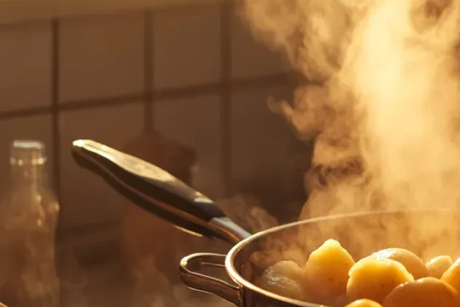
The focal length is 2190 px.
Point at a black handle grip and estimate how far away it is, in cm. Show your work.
Pixel: (156, 191)
Edges: (72, 144), (244, 239)
Size in pixels = √((244 − 72)² + (239 − 144)²) = 196 px
Actual size ≈ 13.9 cm
Distance from the camera = focal length × actual size / size in pixels = 2190 × 13.9 / 196 = 155.3 cm
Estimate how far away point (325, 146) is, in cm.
205.2
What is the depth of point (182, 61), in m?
1.920
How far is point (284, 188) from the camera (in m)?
2.036
